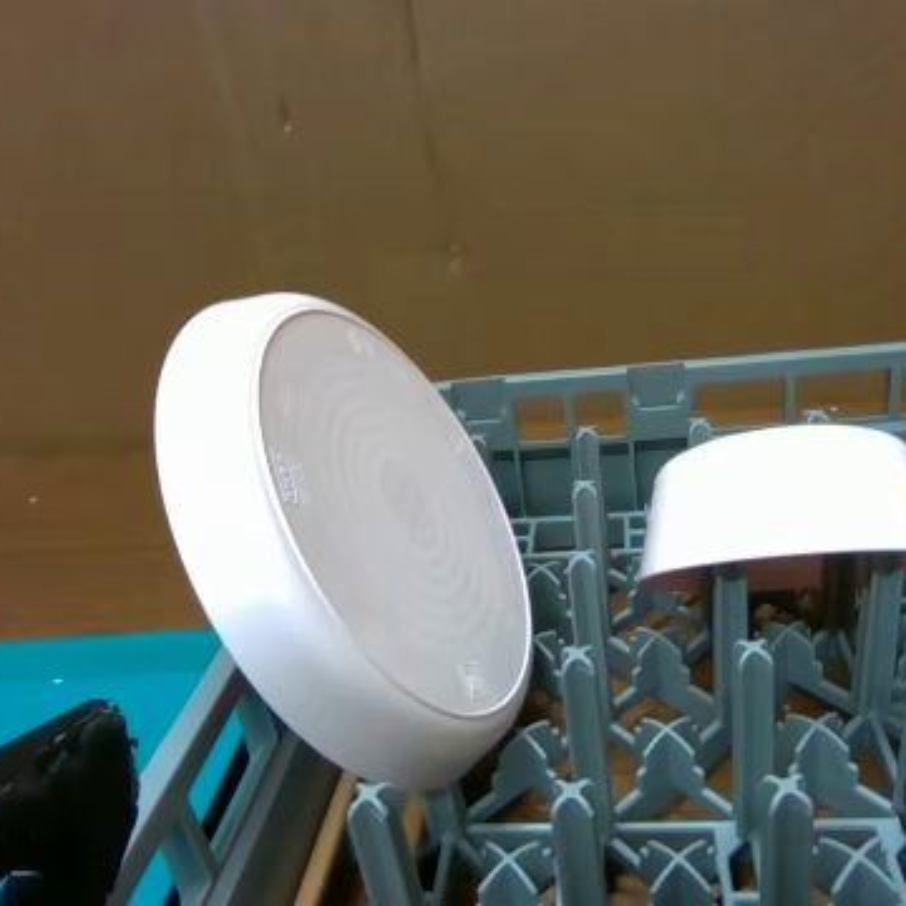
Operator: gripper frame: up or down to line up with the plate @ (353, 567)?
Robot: Down.
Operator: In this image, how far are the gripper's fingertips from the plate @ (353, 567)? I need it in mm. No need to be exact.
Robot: About 154 millimeters.
